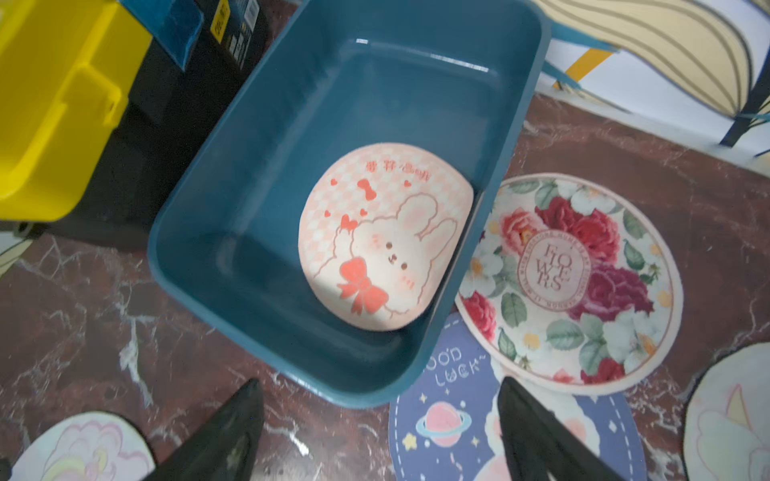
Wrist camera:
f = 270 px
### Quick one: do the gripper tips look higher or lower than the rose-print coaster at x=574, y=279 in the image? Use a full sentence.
In the image, the gripper tips appear lower than the rose-print coaster at x=574, y=279.

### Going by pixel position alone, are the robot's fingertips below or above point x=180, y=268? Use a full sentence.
In the shot, the robot's fingertips are below point x=180, y=268.

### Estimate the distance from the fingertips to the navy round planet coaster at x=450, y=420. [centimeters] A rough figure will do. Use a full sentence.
From the fingertips, the distance to the navy round planet coaster at x=450, y=420 comes to 16 centimetres.

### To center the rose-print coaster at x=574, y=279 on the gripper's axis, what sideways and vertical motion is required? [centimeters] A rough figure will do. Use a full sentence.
In the gripper frame, pointing the fingers straight at the rose-print coaster at x=574, y=279 calls for a shift of 17 centimetres right and 5 centimetres down.

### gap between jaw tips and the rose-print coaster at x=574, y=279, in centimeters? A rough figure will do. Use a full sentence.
The gap between the jaw tips and the rose-print coaster at x=574, y=279 is about 22 centimetres.

